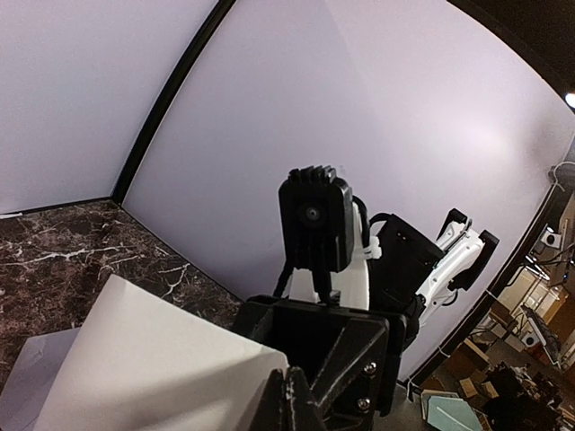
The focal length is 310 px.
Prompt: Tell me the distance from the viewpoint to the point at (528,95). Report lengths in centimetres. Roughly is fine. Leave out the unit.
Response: 57

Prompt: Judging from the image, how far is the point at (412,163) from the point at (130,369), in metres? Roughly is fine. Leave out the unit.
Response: 0.71

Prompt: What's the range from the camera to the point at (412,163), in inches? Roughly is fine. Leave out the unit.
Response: 27

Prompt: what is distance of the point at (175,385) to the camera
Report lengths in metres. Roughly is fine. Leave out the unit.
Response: 0.09

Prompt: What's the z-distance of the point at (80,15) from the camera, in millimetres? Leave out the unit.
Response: 386

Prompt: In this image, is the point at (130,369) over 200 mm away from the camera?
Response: No

